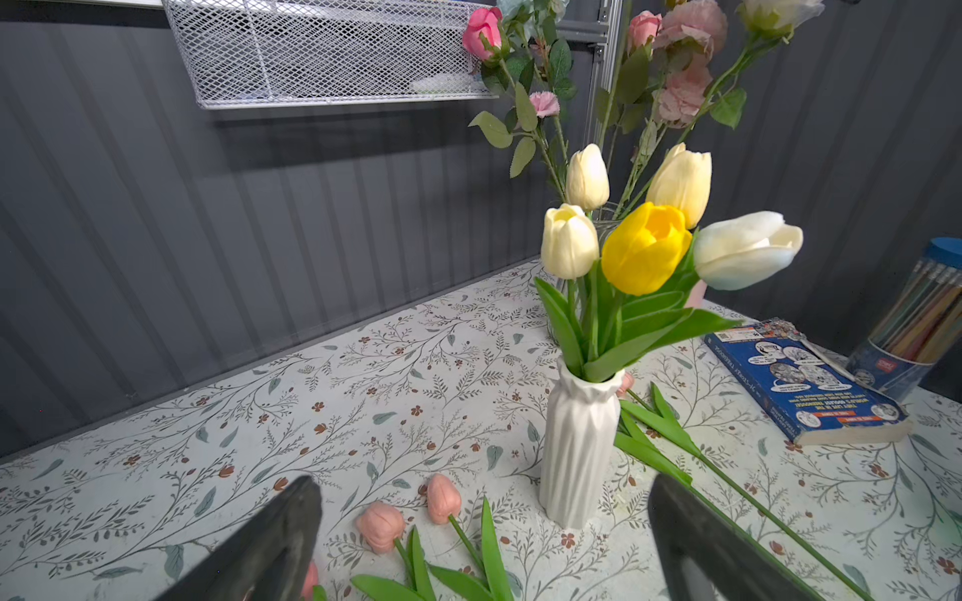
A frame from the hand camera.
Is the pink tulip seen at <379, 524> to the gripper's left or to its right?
Relative to the gripper, the pink tulip seen at <379, 524> is on the left.
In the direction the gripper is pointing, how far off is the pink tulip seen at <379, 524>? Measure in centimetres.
To be level with the pink tulip seen at <379, 524>, the gripper must still advance 13.2 cm.
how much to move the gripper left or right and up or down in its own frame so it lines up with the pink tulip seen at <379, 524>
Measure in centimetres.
To line the gripper up with the pink tulip seen at <379, 524> in its own frame, it should move 9.6 cm left and 23.3 cm down.
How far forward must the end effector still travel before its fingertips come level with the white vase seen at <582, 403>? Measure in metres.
Along where the gripper points, the separation between its tips and the white vase seen at <582, 403> is 0.141 m.
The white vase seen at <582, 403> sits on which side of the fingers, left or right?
With respect to the fingers, the white vase seen at <582, 403> is located on the right.
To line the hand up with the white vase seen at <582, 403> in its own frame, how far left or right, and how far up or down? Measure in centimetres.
Aligning the claw with the white vase seen at <582, 403> in gripper coordinates takes 8.0 cm right and 10.1 cm down.
